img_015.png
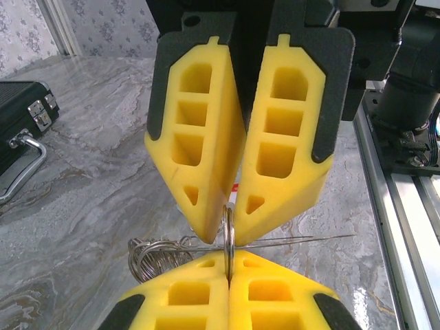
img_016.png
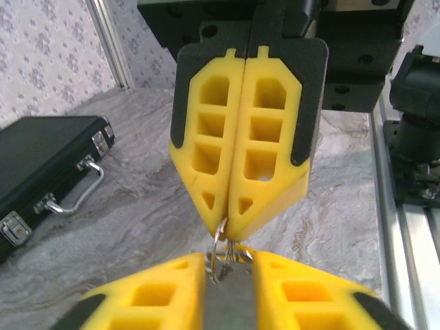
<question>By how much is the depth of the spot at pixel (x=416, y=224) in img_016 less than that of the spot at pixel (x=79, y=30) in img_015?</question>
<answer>42.3 centimeters</answer>
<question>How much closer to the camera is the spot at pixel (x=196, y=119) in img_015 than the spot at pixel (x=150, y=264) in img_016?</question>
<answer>21.5 centimeters</answer>
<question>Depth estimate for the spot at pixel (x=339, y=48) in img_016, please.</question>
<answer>10.8 centimeters</answer>
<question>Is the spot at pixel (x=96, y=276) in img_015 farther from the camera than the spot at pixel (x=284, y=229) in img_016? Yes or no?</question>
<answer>No</answer>
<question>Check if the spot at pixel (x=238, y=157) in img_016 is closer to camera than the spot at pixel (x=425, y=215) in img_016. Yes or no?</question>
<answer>Yes</answer>
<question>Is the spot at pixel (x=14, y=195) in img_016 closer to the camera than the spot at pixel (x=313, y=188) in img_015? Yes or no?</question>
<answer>No</answer>
